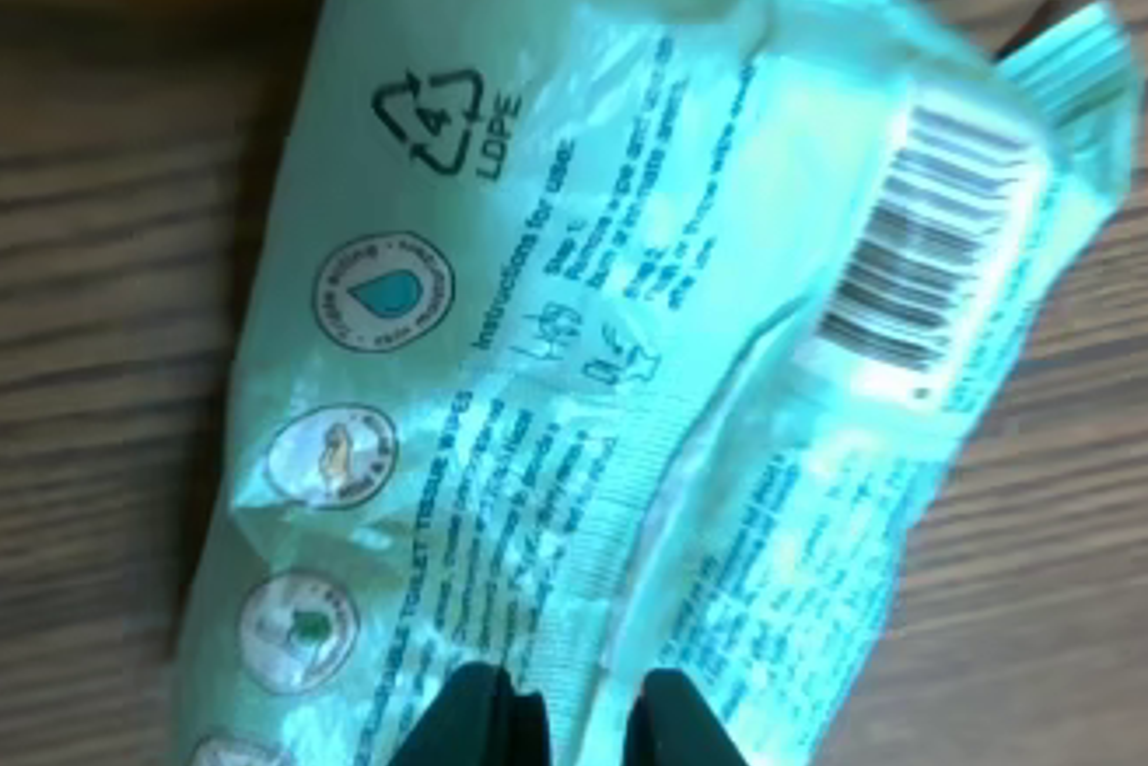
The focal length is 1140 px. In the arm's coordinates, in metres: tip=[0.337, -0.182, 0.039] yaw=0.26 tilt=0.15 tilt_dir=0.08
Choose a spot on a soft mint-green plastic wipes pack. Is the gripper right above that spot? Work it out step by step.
Soft mint-green plastic wipes pack: at (684, 218)
Where the gripper would land: (535, 558)
Error right in the picture ≈ 0.014 m
Error up in the picture ≈ 0.036 m
Picture right, in the arm's axes = (cos(yaw), sin(yaw)) = (cos(0.26), sin(0.26)) = (0.966, 0.257)
Picture up, in the arm's axes = (-sin(yaw), cos(yaw)) = (-0.257, 0.966)
Move = error right * picture right + error up * picture up = 0.014 * (0.966, 0.257) + 0.036 * (-0.257, 0.966) = (0.004, 0.038) m
New position = tip + move = (0.337, -0.182) + (0.004, 0.038) = (0.341, -0.144) m
Distance to move = sqrt(0.004^2 + 0.038^2) = 0.038 m
Lined up (within 0.02 m)? 0.038 >= 0.02, so no
